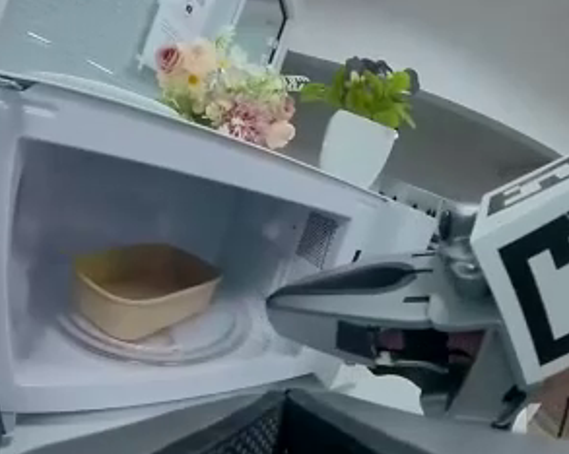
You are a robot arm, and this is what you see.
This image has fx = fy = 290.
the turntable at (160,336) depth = 27.7 centimeters
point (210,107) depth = 27.0 centimeters
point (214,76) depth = 28.3 centimeters
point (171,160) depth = 17.9 centimeters
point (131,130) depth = 15.9 centimeters
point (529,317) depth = 8.3 centimeters
